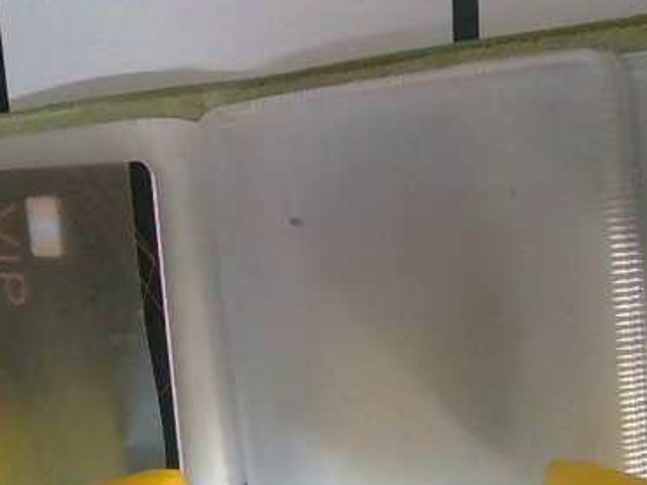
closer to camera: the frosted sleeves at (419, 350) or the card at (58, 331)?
The frosted sleeves.

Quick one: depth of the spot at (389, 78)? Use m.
0.097 metres.

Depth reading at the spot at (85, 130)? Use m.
0.122 metres.

